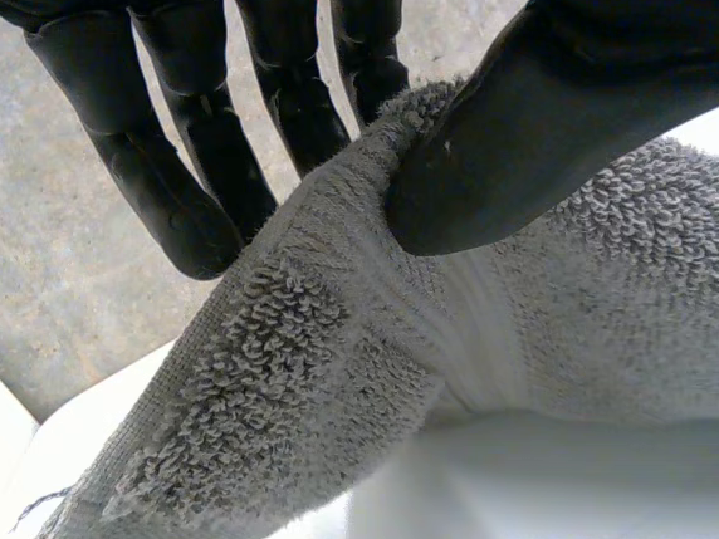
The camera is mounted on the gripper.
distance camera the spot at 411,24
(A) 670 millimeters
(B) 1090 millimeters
A
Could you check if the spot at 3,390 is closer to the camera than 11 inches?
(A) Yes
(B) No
B
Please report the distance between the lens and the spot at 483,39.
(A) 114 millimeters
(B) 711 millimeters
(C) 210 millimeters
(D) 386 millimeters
B
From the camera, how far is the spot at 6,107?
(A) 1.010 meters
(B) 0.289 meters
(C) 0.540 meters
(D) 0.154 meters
C
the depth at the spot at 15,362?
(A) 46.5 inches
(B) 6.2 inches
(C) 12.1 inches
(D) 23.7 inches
D
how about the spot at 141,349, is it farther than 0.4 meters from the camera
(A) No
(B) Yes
B
